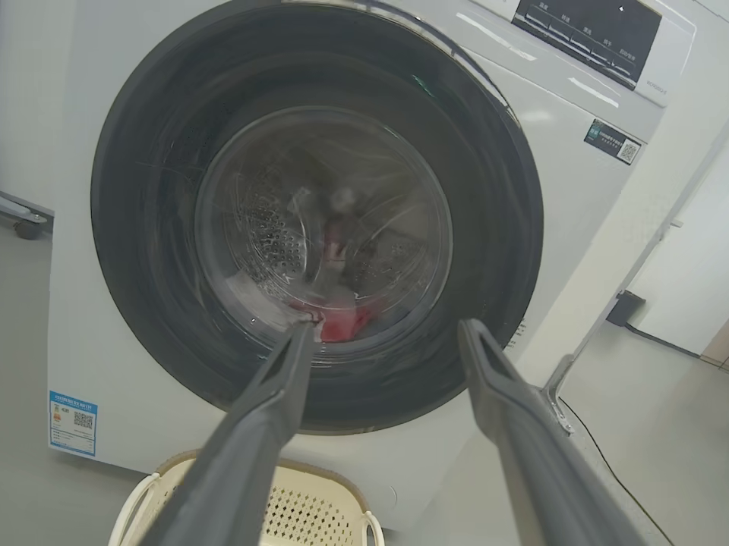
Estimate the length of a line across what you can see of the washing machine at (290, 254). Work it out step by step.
Actual size ≈ 55.1 cm
Endpoints: (53, 244), (574, 266)
Size in pixels = √((574 − 53)² + (266 − 244)²) = 521 px
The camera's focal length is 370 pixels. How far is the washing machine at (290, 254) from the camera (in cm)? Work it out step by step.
Depth = focal length × actual size ÷ size in pixels = 370 × 55.1 ÷ 521 = 39.1 cm
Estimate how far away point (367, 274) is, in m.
0.452
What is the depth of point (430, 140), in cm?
34.2
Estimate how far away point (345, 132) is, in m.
0.364
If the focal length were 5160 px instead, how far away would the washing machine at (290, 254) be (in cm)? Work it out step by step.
Depth = focal length × actual size ÷ size in pixels = 5160 × 55.1 ÷ 521 = 545.7 cm
